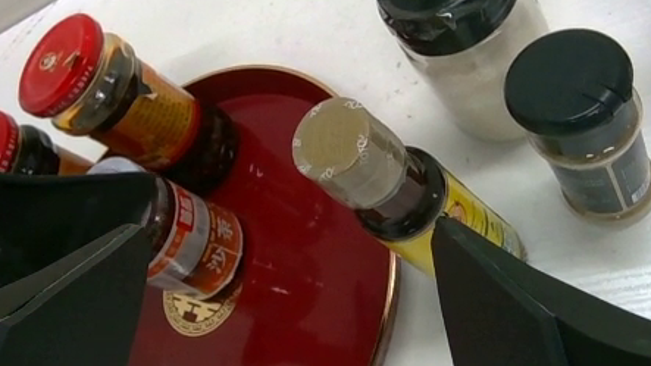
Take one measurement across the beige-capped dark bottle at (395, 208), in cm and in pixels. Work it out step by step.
Actual size ≈ 3.4 cm
Opposite edges: (373, 234), (436, 162)
Size in pixels = √((436 - 373)² + (234 - 162)²) = 96 px
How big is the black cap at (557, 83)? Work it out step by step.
Actual size ≈ 4.0 cm
Opposite edges: (506, 83), (632, 83)
Size in pixels = 632 - 506 = 126 px
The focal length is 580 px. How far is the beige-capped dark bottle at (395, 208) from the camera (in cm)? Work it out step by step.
Distance = focal length × actual size / size in pixels = 580 × 3.4 / 96 = 20.5 cm
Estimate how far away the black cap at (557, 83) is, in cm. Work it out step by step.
Distance = focal length × actual size / size in pixels = 580 × 4.0 / 126 = 18.4 cm
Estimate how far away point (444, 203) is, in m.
0.204
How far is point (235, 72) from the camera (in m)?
0.421
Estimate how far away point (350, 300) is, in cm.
31.8
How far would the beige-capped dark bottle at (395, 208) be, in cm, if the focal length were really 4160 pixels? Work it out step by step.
Distance = focal length × actual size / size in pixels = 4160 × 3.4 / 96 = 147.3 cm
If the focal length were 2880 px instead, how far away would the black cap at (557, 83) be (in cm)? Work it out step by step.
Distance = focal length × actual size / size in pixels = 2880 × 4.0 / 126 = 91.4 cm
